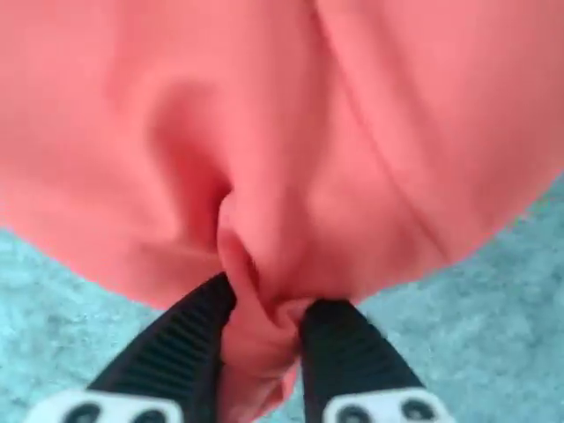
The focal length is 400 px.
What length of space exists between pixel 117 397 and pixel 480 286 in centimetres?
10.7

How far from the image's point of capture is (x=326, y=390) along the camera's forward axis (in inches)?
3.21

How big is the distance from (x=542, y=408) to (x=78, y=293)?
0.577ft

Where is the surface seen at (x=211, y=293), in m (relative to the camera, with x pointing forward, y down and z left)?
(0.115, 0.024, 0.019)

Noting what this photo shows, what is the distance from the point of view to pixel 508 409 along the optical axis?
0.151m

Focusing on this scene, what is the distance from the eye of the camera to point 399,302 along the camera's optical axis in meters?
0.130

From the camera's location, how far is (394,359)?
0.293 ft

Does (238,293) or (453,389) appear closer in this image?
(238,293)

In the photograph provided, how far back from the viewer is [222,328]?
10.6 cm

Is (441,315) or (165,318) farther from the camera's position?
(441,315)

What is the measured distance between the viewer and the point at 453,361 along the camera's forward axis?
0.462 feet

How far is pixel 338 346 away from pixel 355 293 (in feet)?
0.092

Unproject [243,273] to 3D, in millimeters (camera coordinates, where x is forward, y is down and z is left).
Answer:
(118, 19, 10)

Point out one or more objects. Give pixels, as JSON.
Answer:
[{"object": "red shirt", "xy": [291, 131]}]

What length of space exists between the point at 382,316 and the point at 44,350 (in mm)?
124

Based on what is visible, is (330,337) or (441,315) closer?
(330,337)

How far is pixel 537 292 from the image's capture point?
0.126 m

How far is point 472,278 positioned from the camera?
0.410 ft
